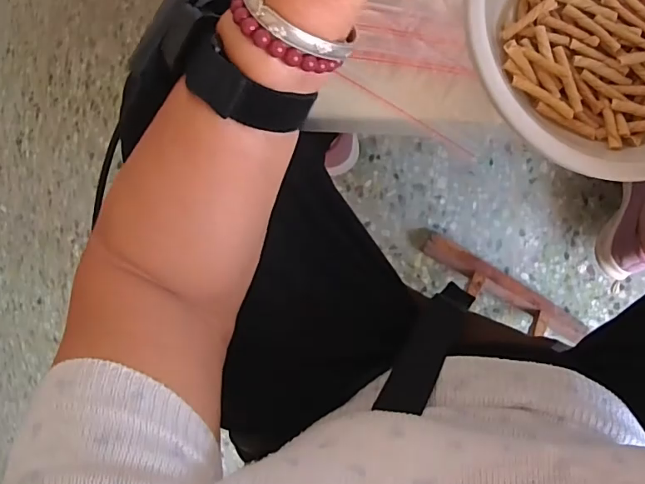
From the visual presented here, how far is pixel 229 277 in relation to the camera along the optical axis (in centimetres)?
28.3

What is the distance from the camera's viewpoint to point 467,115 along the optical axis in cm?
33.8

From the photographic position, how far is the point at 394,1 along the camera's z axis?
32.4 centimetres

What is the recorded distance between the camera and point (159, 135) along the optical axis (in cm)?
24.1

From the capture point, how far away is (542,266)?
30.24 inches

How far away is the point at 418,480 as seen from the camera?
0.214 meters

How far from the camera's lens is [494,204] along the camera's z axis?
0.766m

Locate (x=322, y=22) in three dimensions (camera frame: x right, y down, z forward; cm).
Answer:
(-0.3, -9.0, 20.0)

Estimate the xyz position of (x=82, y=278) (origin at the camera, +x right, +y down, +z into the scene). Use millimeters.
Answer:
(-136, 23, 265)

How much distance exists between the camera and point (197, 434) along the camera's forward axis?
0.726 ft

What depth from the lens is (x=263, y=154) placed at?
9.61 inches
